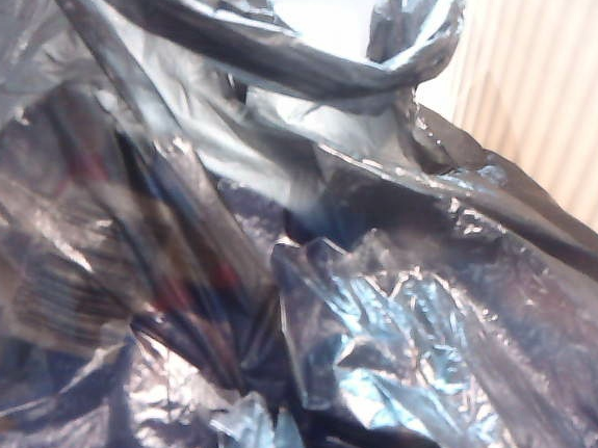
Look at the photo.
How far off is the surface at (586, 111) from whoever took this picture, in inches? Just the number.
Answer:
6.9
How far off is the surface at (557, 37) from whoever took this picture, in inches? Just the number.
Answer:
6.7
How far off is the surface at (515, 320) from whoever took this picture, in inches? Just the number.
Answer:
5.0
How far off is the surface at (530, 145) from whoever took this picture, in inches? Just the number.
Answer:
7.8
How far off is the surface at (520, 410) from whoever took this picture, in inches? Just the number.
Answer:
4.5
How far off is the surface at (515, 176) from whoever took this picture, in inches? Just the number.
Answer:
7.2
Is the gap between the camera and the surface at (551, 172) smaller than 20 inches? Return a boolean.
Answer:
true
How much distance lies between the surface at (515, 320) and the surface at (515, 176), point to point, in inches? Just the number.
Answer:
3.0
